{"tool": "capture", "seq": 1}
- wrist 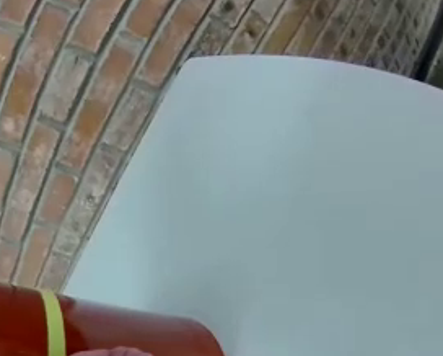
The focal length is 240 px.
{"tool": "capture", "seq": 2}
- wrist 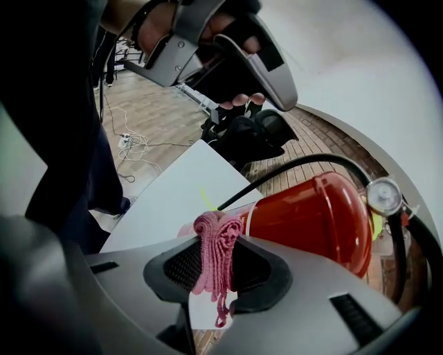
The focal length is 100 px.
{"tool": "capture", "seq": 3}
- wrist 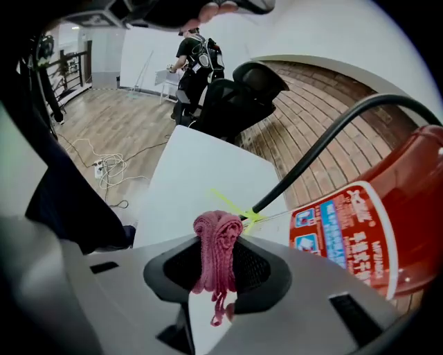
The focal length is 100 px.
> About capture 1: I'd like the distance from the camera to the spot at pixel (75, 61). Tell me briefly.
About 36.1 cm.
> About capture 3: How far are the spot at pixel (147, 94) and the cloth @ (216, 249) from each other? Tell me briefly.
About 285.6 cm apart.
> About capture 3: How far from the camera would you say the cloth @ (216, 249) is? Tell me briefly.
Roughly 8.5 cm.
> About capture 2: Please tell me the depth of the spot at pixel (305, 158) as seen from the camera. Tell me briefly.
Looks like 14.6 cm.
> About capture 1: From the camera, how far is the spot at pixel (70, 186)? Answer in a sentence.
The spot at pixel (70, 186) sits about 40.3 cm away.
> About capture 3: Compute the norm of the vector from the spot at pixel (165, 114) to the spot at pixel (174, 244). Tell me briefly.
Approximately 211.8 cm.
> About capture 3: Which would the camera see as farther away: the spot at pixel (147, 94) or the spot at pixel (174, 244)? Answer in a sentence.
My answer is the spot at pixel (147, 94).
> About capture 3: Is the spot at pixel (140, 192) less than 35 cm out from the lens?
Nope.
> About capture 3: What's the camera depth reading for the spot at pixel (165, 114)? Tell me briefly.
About 153.0 cm.
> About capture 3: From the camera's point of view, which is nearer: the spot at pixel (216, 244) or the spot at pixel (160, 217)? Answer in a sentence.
I'd say the spot at pixel (216, 244).
